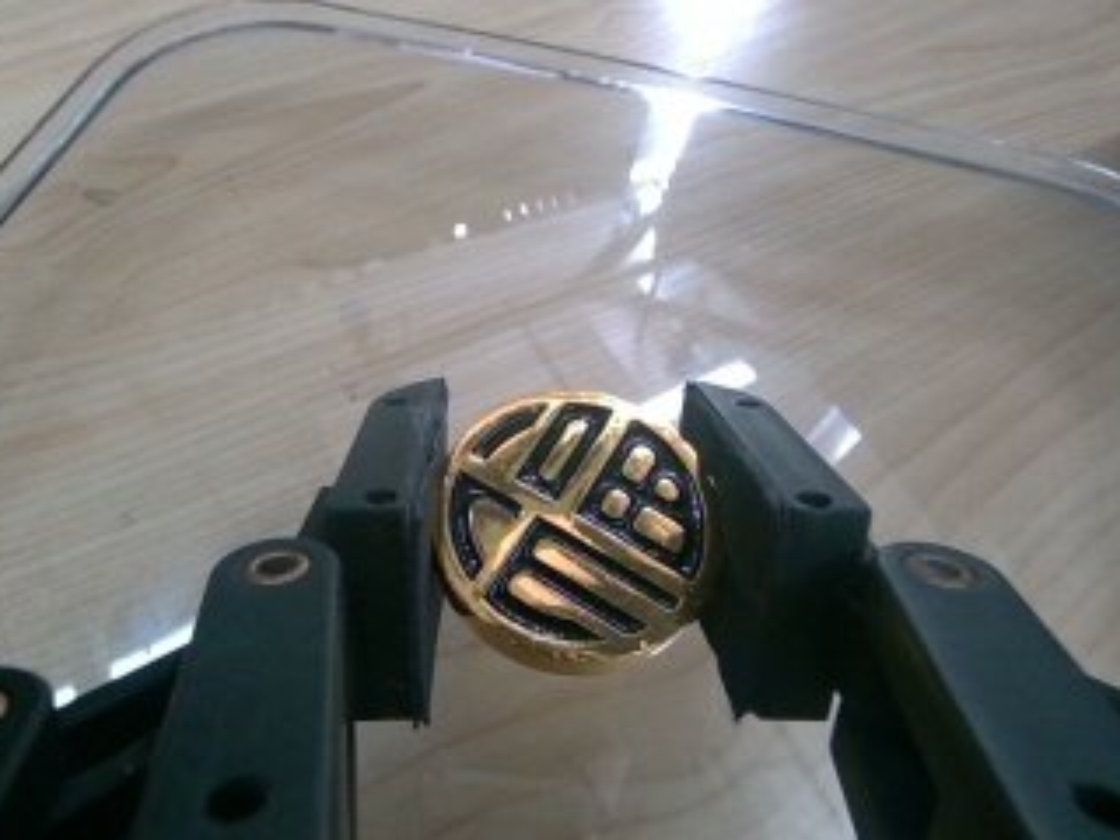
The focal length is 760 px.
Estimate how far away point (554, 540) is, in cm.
9.3
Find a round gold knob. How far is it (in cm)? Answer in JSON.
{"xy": [572, 516], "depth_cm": 9.4}
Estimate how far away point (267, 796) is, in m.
0.047
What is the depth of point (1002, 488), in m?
0.155
